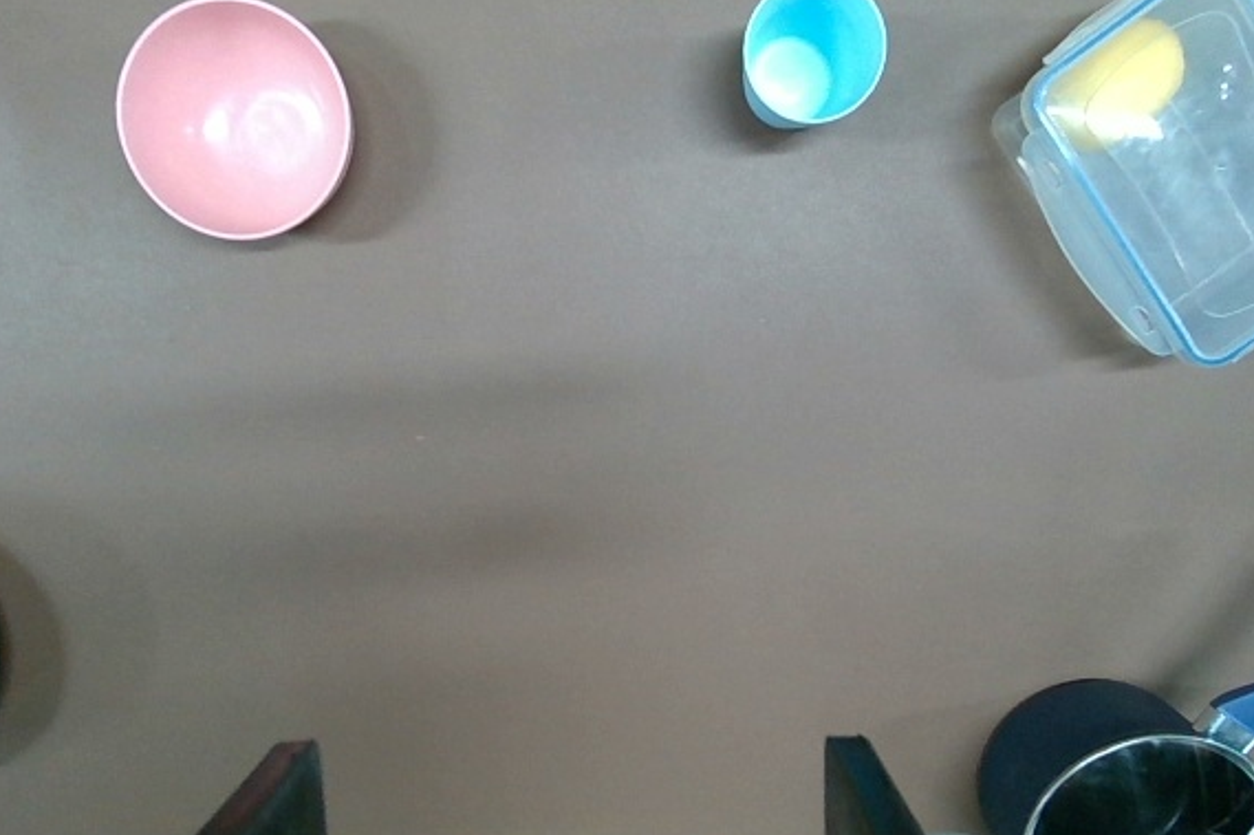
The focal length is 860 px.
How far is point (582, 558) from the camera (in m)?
0.59
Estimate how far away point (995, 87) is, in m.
0.53
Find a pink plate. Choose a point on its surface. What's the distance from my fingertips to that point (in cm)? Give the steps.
Where the fingertips would meet: pixel (577, 750), depth ~ 16.4 cm
Pink plate: pixel (234, 100), depth ~ 52.8 cm
Ahead = object depth - fingertip depth = 52.8 - 16.4 = 36.4 cm
Right of the fingertips ~ -23.8 cm
Down from the fingertips ~ -27.2 cm
Total distance = sqrt(ahead**2 + right**2 + down**2) = sqrt(36.4**2 + (-23.8)**2 + (-27.2)**2) = 51.3 cm
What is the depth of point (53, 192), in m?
0.55
